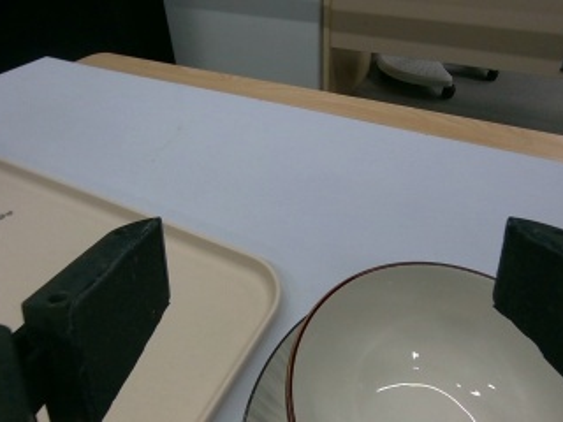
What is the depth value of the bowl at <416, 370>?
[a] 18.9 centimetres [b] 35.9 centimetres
a

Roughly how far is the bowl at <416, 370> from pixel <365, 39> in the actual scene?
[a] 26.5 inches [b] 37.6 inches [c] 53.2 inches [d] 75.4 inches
c

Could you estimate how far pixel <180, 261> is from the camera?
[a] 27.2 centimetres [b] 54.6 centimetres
a

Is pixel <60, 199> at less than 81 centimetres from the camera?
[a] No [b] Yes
b

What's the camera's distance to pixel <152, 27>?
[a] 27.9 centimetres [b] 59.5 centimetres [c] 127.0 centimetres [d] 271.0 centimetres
c

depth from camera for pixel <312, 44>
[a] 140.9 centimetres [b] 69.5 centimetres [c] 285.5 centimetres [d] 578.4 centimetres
a

